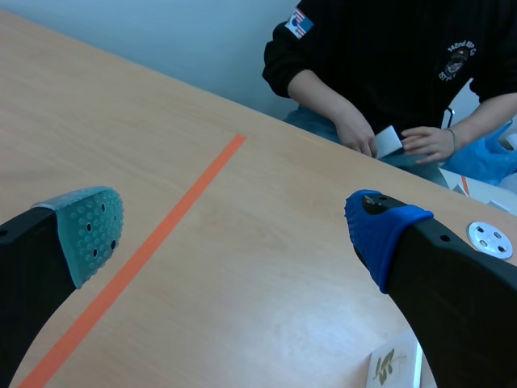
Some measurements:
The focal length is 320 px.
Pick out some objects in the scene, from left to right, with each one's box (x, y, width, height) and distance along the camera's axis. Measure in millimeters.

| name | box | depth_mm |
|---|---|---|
| orange tape strip | [19, 134, 226, 254] | 299 |
| blue plastic bag | [442, 121, 75, 64] | 1538 |
| round metal disc | [467, 221, 46, 39] | 524 |

